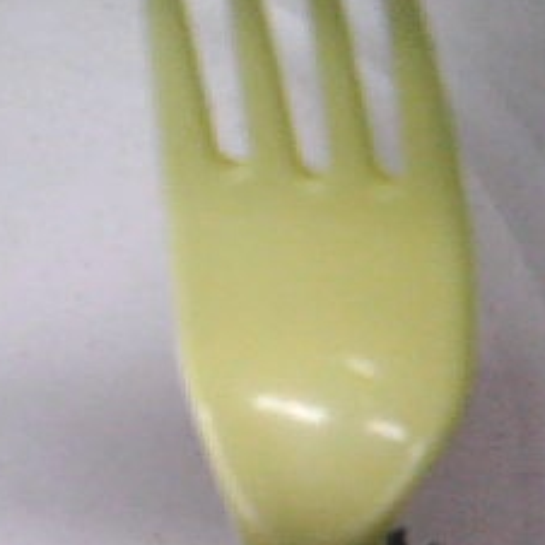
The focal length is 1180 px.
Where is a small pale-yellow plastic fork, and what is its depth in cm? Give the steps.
Pixel: (321, 280)
Opposite edges: (196, 413), (465, 388)
Apparent size = √((465 - 196)² + (413 - 388)²) = 270 px
True size ≈ 2.5 cm
Distance = focal length · true size / apparent size = 1180 · 2.5 / 270 = 10.9 cm
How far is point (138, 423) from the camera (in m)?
0.178
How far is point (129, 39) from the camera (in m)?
0.172
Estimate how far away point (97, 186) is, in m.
0.175
